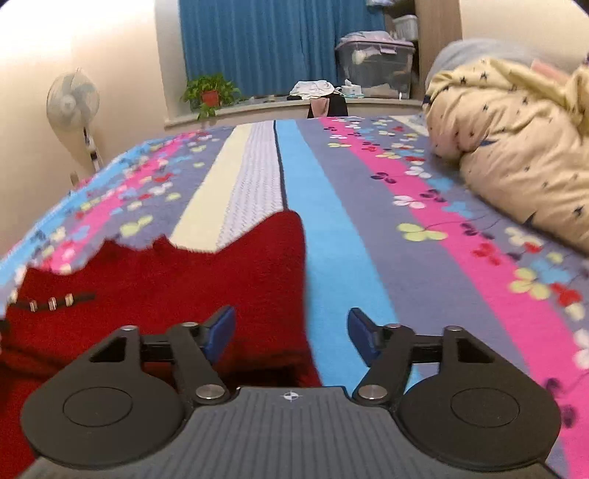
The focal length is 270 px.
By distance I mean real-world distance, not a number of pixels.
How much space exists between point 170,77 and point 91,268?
6.513 ft

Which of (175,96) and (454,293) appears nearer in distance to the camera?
(454,293)

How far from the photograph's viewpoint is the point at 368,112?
1740 millimetres

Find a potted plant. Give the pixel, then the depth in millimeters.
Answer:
(210, 94), 1765 millimeters

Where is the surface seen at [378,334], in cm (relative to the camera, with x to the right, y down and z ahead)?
(3.1, 3.1, 9.1)

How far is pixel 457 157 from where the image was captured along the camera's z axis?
1.927 feet

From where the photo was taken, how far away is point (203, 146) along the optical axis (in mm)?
1004

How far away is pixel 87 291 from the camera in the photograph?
29.8 cm

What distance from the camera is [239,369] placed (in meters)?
0.18

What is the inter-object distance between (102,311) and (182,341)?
0.25 meters

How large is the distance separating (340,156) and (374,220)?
15.01 inches

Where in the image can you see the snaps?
[52, 303]

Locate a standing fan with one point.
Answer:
(72,100)

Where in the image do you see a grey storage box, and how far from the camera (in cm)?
(376, 66), 162.0 cm

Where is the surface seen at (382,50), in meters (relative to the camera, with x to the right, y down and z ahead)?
(0.651, -1.400, 1.518)

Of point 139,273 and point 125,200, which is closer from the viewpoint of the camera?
point 139,273

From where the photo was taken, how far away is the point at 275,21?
1801 mm

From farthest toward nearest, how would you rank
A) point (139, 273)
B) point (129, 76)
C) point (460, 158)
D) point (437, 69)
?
point (129, 76), point (437, 69), point (460, 158), point (139, 273)

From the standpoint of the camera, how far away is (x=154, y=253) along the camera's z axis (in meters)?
0.36

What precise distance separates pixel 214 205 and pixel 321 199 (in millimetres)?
209

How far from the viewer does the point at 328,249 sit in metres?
0.38
